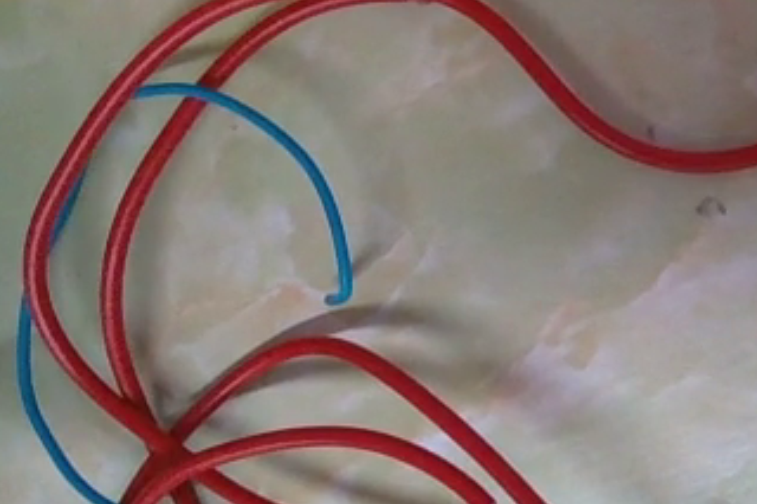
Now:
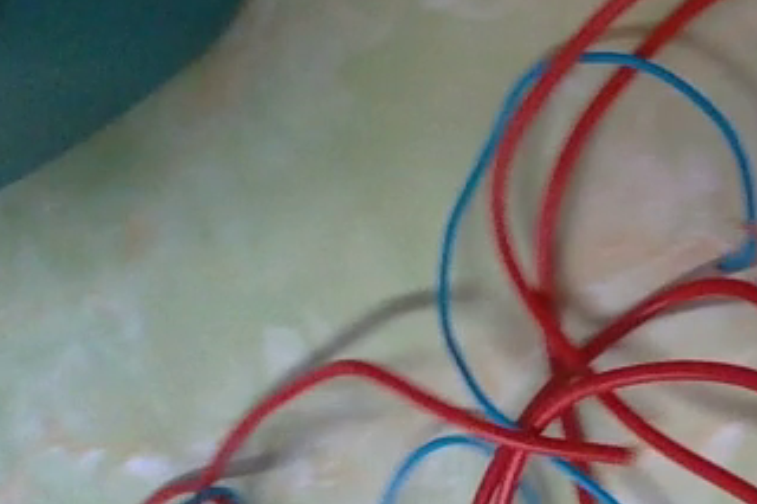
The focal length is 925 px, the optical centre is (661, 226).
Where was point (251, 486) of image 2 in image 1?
out of view
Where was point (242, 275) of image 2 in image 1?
out of view
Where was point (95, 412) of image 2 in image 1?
out of view
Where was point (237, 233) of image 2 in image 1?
out of view
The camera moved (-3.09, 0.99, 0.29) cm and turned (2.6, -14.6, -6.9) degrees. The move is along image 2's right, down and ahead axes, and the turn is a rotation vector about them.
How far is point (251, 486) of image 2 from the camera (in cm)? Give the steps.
Match in image 1: out of view, so can't triangulate
Estimated depth ≈ 21.4 cm
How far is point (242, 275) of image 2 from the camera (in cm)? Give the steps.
Match in image 1: out of view, so can't triangulate
Estimated depth ≈ 21.1 cm
